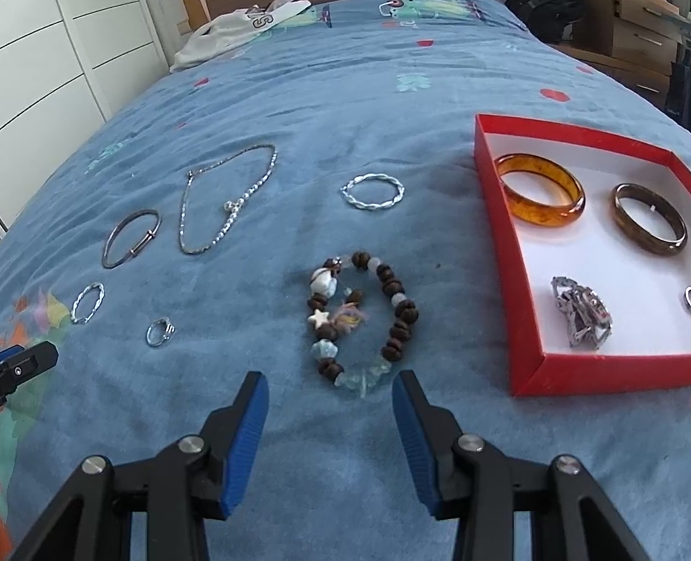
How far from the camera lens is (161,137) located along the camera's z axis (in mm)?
427

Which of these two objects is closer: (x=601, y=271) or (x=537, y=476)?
(x=537, y=476)

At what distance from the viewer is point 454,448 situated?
0.245ft

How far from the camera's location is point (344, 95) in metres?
0.386

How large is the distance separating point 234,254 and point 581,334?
0.207 metres

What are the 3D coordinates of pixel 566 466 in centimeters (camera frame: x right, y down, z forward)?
(5.7, 4.7, 6.4)

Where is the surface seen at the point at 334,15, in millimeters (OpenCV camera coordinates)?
(-27, -995, 994)

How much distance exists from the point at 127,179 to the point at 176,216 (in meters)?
0.166

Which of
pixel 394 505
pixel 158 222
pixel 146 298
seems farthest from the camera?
pixel 158 222

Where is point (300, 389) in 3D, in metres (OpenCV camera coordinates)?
(-0.020, 0.050, 0.149)

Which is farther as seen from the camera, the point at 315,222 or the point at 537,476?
the point at 315,222

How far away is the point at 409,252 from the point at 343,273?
3.8 cm

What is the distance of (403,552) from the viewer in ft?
0.314

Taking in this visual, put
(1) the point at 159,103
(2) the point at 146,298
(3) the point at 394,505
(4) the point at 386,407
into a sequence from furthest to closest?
1. (1) the point at 159,103
2. (2) the point at 146,298
3. (4) the point at 386,407
4. (3) the point at 394,505

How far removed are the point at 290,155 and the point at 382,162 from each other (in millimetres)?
86

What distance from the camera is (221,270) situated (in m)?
0.209

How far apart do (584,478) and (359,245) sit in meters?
0.163

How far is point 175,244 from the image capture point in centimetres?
23.8

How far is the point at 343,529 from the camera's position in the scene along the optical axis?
0.106 metres

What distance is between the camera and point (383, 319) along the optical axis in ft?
0.535

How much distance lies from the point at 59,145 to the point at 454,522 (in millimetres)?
1490

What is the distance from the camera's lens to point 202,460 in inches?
2.61
